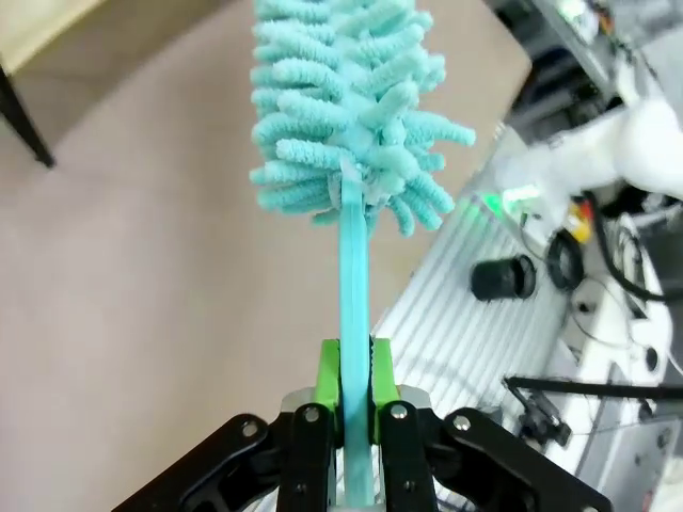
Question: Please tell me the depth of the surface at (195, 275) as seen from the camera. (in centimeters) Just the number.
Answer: 35.9

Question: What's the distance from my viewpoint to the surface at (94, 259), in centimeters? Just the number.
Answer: 31.5

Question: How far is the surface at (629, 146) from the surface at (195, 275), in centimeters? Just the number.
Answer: 63.9

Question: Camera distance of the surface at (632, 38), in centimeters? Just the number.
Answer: 151.6

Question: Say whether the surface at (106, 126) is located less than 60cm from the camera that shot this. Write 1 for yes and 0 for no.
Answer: 1

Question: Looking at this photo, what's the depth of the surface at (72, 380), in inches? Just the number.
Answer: 11.4

